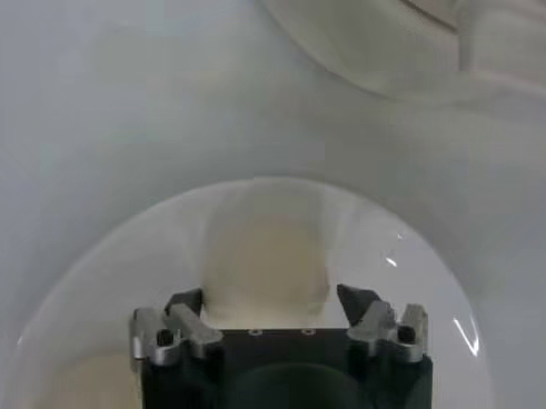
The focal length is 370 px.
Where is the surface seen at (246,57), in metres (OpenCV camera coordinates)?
(-0.018, -0.098, 0.244)

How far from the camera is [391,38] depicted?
188mm

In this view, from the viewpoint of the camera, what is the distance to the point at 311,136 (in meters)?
0.254

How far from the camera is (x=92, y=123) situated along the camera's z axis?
22.1 centimetres

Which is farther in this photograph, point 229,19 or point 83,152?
point 229,19

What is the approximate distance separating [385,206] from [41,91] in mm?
236

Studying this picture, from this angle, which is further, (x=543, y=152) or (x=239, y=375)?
(x=543, y=152)

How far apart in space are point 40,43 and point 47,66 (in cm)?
1.4

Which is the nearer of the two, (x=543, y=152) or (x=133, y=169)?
(x=133, y=169)

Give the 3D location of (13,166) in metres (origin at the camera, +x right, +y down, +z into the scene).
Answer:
(-0.154, -0.023, 0.210)

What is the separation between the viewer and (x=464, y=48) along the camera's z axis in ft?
0.442

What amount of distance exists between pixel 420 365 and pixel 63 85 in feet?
0.793

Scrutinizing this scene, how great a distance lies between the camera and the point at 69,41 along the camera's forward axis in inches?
8.62

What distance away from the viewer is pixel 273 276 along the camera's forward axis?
0.765 ft

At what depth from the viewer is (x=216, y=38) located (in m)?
0.240

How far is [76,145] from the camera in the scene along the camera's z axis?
0.218 meters

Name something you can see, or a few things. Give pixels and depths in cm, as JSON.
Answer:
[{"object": "small cream-white round dough bun", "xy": [265, 259], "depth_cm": 23.1}]

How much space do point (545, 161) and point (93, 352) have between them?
354mm
